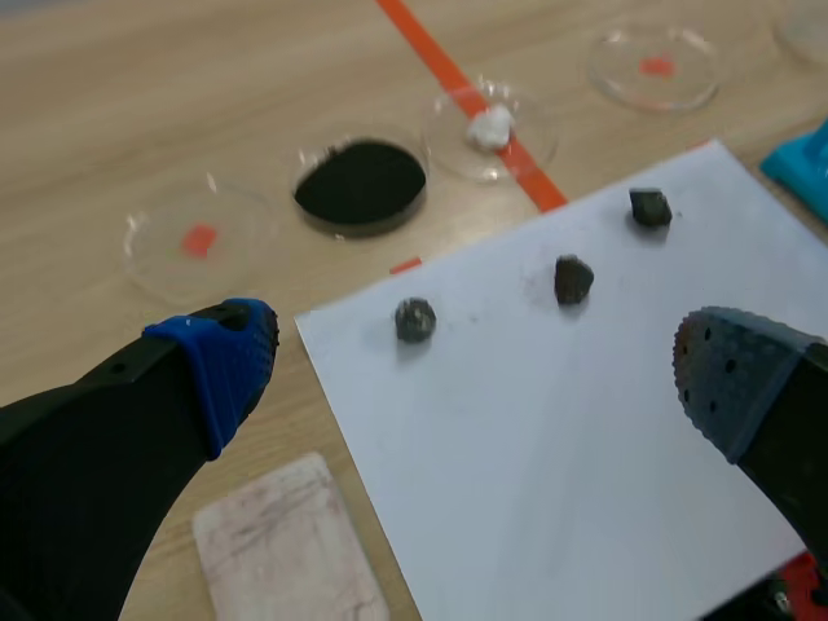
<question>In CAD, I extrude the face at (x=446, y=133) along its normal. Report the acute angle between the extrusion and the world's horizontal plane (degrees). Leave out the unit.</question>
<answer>90</answer>
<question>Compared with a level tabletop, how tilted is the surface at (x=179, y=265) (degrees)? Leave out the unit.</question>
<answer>0</answer>
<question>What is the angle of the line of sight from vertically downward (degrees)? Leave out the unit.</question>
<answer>29</answer>
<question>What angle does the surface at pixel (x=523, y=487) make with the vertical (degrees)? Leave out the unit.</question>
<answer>89</answer>
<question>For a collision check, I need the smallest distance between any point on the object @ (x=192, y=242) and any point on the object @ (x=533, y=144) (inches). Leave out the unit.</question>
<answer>4.3</answer>
